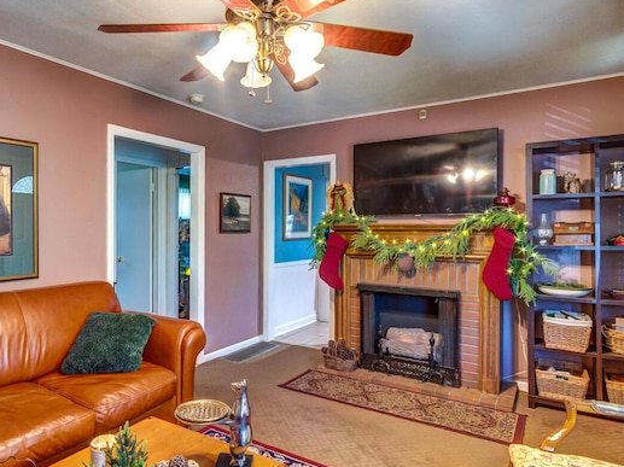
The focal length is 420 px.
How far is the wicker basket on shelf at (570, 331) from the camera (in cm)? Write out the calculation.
Edges: (542, 331), (591, 331)
True size ≈ 35.1 cm
Apparent size = 591 − 542 = 49 px
Distance = focal length × true size / apparent size = 420 × 35.1 / 49 = 300.9 cm
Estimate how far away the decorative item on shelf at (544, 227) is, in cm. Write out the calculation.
Edges: (541, 213), (544, 245)
True size ≈ 24.0 cm
Apparent size = √((544 − 541)² + (245 − 213)²) = 32 px
Distance = focal length × true size / apparent size = 420 × 24.0 / 32 = 315.0 cm
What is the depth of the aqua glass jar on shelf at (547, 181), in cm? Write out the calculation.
Edges: (547, 168), (547, 194)
True size ≈ 19.9 cm
Apparent size = 194 − 168 = 26 px
Distance = focal length × true size / apparent size = 420 × 19.9 / 26 = 321.5 cm
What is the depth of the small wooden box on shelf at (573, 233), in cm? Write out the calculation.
Edges: (552, 232), (594, 232)
True size ≈ 30.5 cm
Apparent size = 594 − 552 = 42 px
Distance = focal length × true size / apparent size = 420 × 30.5 / 42 = 305.0 cm
